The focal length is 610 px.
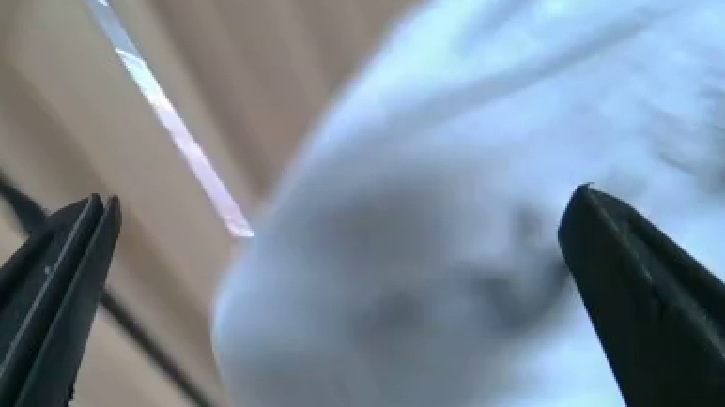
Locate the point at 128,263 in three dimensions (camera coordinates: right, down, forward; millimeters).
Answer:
(-372, 94, 926)

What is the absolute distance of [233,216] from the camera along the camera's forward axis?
2.933ft

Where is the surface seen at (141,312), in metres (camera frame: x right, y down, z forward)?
(-0.373, 0.182, 0.981)

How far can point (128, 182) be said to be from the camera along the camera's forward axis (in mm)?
840

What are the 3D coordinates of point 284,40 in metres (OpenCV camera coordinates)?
(-0.106, -0.213, 0.802)

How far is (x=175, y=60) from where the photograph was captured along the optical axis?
0.707 m

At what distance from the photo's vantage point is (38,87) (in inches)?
28.61

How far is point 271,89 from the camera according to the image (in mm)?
829

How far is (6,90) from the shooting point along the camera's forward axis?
2.325 feet

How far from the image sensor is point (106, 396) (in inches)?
42.21

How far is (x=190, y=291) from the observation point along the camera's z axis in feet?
3.352

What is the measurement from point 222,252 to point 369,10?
1.385 feet

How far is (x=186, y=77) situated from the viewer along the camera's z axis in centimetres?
73.1
